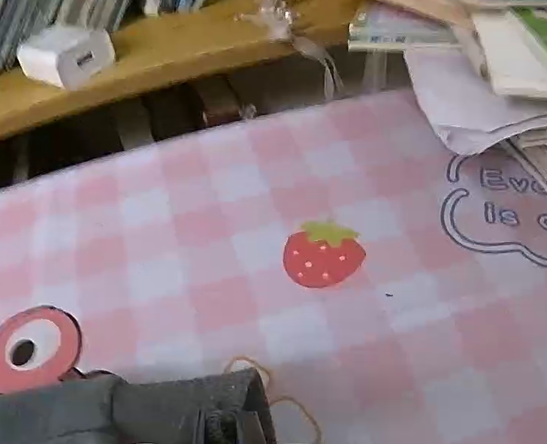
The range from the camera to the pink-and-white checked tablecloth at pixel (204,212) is 28.4 cm.
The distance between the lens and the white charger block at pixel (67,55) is 31.0 cm.
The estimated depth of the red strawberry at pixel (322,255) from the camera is 25.4 cm.
